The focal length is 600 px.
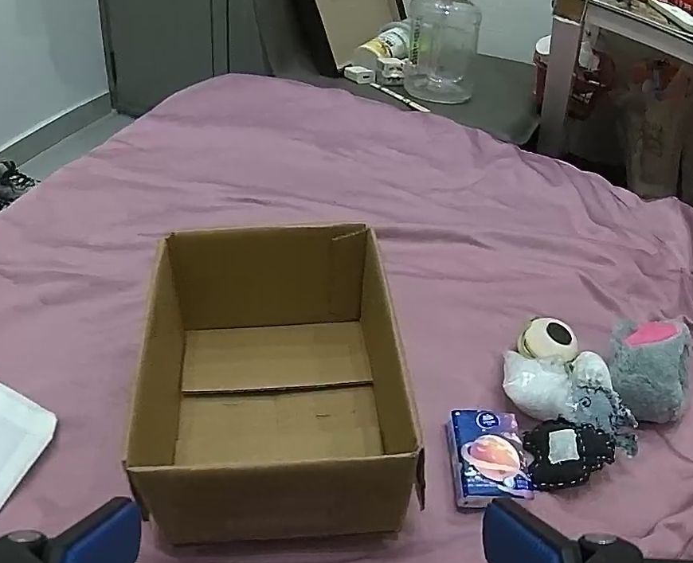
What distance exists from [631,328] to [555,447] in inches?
4.78

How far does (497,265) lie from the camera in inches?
21.54

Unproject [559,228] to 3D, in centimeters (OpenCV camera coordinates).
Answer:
(22.8, -6.1, 60.9)

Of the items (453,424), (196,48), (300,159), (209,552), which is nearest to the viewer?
(209,552)

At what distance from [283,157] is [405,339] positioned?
1.026ft

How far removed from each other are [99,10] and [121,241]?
4.591 ft

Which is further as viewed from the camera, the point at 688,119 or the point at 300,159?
the point at 688,119

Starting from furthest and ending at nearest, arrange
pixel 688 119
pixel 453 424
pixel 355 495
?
pixel 688 119 → pixel 453 424 → pixel 355 495

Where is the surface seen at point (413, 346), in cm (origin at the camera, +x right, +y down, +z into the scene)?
(5.3, 5.0, 46.0)

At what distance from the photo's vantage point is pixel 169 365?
38.0 cm

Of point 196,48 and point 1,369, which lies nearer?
point 1,369

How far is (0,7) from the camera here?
125.6 centimetres

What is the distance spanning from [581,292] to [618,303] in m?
0.042

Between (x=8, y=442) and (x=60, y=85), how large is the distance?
1522mm

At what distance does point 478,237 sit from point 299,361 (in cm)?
23.7

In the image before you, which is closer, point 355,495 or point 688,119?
point 355,495

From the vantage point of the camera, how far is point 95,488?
35.2cm

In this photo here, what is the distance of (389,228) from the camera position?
1.868 feet

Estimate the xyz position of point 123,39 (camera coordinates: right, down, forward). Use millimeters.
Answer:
(-658, -759, 1616)

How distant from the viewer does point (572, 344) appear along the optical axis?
45.3 cm

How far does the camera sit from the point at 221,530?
30.3 cm

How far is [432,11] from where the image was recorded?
33.70 inches

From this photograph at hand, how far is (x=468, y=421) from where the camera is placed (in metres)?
0.387
